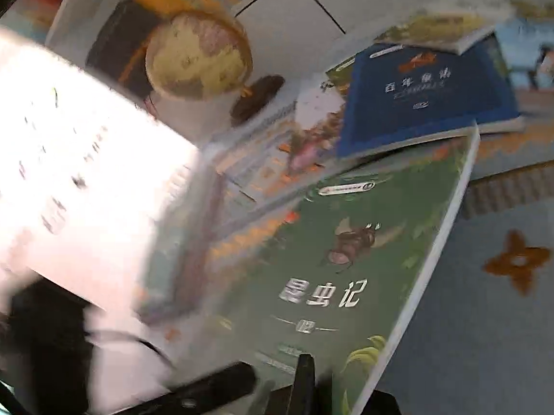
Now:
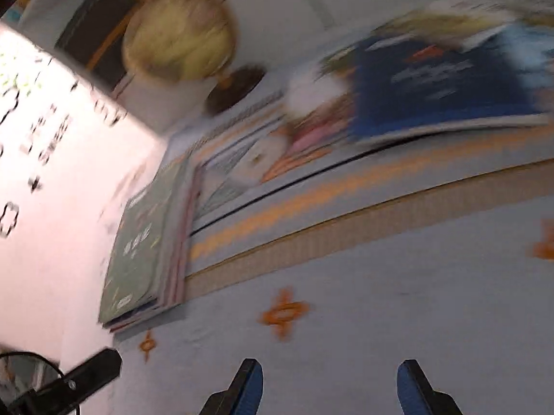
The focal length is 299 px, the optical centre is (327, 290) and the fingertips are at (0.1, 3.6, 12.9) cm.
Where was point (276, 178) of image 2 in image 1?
[279, 192]
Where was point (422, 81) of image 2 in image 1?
[413, 90]
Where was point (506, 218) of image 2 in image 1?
[467, 232]
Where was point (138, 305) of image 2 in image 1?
[166, 301]
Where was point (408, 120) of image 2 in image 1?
[390, 135]
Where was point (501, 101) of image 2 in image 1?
[485, 108]
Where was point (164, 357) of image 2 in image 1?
[184, 347]
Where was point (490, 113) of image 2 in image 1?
[471, 122]
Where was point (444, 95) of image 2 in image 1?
[429, 104]
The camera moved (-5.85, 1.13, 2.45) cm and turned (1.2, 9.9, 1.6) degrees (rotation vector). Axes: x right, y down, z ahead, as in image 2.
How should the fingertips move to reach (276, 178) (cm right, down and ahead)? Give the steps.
Same point in image 1: (279, 192)
Lens distortion: small
Without the rotation = (279, 192) rotated by (-1.2, -9.9, -1.6) degrees = (222, 197)
Disparity in x = 222 − 276 = -54 px
Pixels from centre = 222 − 327 = -105 px
Depth = (focal length × move right − pixels from centre × move ahead) / disparity = (299 × (-5.85) − (-105) × 2.45) / (-54) = (-1749.15 − (-257.25)) / (-54) = -1491.9 / (-54) = 27.6 cm
Right of the camera ≈ -5.0 cm
Down from the camera ≈ -11.0 cm
From the fingertips = (right, down, depth) − fingertips = (-5.0, -11.0, 27.6) − (0.1, 3.6, 12.9) = (-5.1, -14.6, 14.7) cm
Between the fingers? no
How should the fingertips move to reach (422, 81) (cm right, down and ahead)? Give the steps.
Same point in image 1: (413, 90)
Lens distortion: too large to triangulate
Depth ≈ 22.0 cm
Right of the camera ≈ 9.0 cm
Down from the camera ≈ -19.6 cm
From the fingertips = (right, down, depth) − fingertips = (9.0, -19.6, 22.0) − (0.1, 3.6, 12.9) = (8.9, -23.2, 9.1) cm
Between the fingers? no
